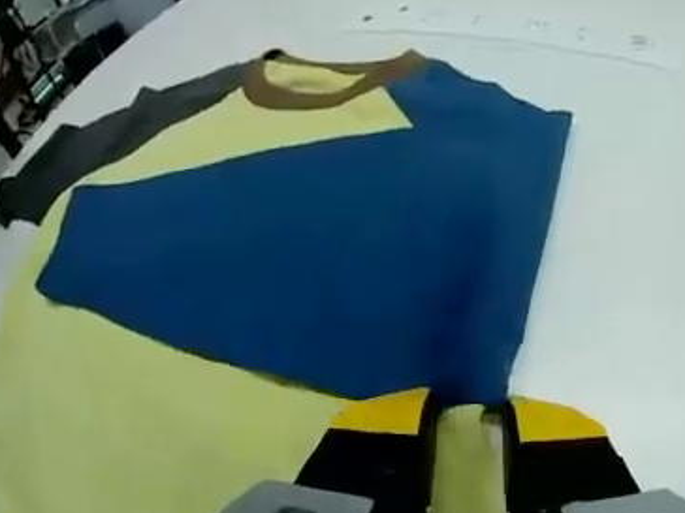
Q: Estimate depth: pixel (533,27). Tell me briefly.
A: I'd estimate 0.239 meters.
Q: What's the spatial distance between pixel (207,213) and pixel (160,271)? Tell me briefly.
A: Straight line: 0.039 meters.
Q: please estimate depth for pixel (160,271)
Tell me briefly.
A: It's roughly 0.186 meters from the lens.
